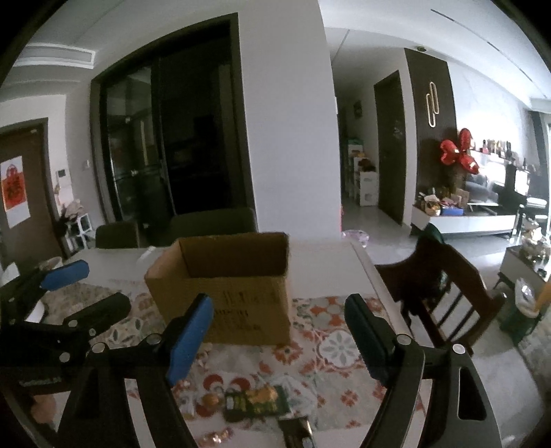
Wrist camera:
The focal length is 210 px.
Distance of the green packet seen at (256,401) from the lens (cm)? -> Its depth is about 22 cm.
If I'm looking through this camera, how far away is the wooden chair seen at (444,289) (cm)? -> Close to 42 cm.
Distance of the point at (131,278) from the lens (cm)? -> That's 56 cm.
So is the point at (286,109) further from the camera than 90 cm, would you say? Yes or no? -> yes
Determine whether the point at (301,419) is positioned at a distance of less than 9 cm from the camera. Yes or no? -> no
